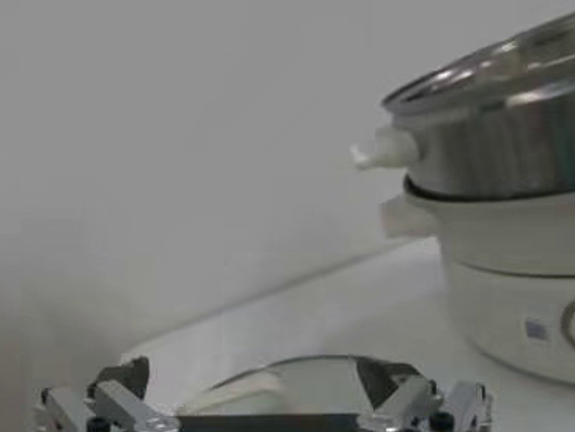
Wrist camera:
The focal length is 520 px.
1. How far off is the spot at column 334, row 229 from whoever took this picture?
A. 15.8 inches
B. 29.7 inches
B.
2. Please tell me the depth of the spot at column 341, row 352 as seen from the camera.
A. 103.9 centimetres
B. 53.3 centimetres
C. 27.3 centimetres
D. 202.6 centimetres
B.
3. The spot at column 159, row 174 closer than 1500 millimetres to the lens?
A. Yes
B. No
A.
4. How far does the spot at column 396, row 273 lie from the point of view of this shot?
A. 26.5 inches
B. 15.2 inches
A.
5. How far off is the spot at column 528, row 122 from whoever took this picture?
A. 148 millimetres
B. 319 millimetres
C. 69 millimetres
B.
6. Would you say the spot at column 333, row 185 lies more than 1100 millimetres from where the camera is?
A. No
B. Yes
A.
